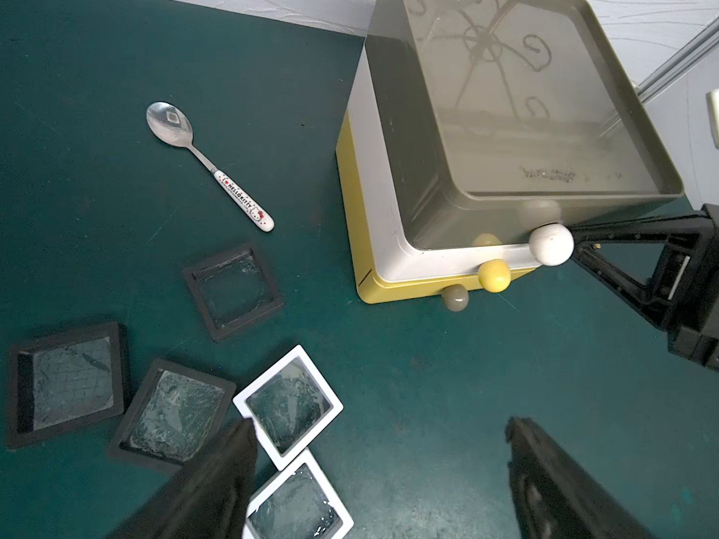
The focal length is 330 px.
the spot at pixel (557, 65) depth value (millimeters) = 231
depth at the spot at pixel (420, 406) (millimeters) = 338
distance the spot at pixel (302, 433) to the spot at pixel (420, 406) (millimeters) = 118
the spot at pixel (166, 494) observed depth (millimeters) = 74
the spot at pixel (166, 494) distance from the spot at pixel (557, 65) (millimeters) = 310
which farther the spot at pixel (302, 433) vs the spot at pixel (494, 319) = spot at pixel (494, 319)
